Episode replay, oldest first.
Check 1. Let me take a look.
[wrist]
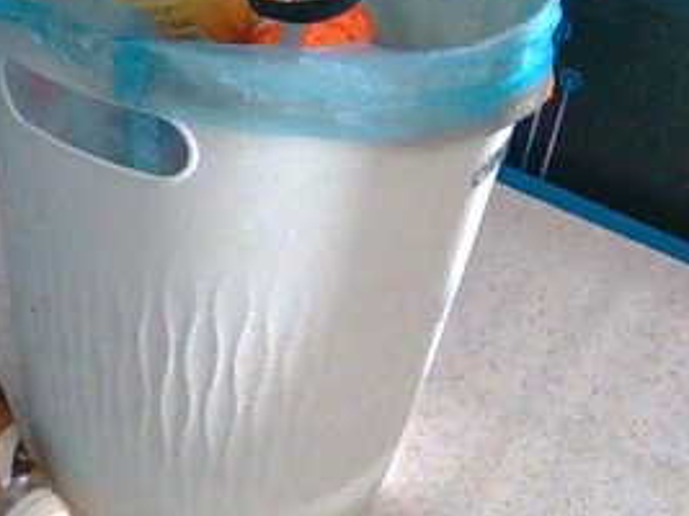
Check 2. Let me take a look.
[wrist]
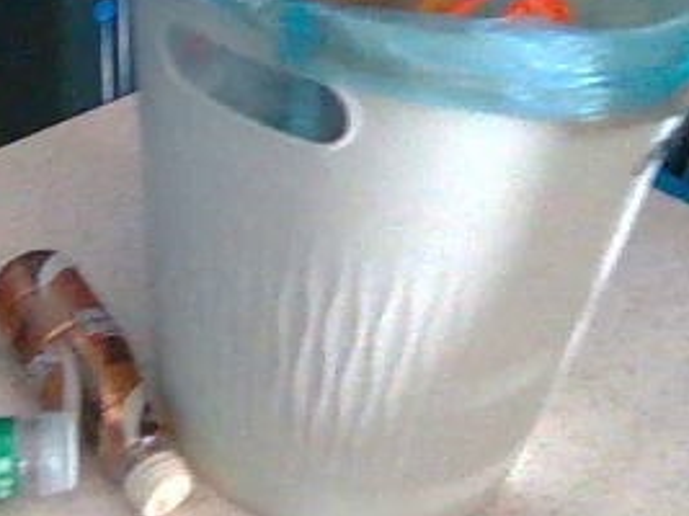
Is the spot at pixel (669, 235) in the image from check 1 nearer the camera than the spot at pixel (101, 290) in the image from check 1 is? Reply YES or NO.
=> NO
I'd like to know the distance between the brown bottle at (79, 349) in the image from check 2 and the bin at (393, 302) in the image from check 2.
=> about 0.206 m
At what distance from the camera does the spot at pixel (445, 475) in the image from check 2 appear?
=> about 0.508 m
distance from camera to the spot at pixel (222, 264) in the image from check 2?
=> about 0.428 m
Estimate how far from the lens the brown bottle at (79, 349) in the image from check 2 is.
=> about 0.537 m
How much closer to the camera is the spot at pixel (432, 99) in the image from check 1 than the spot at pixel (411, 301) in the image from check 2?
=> 0.058 m
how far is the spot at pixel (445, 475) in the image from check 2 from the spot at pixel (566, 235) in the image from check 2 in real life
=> about 0.157 m
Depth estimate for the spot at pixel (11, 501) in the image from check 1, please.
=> about 0.502 m
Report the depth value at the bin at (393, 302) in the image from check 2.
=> about 0.414 m
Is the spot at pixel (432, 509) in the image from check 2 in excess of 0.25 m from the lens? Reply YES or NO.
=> YES
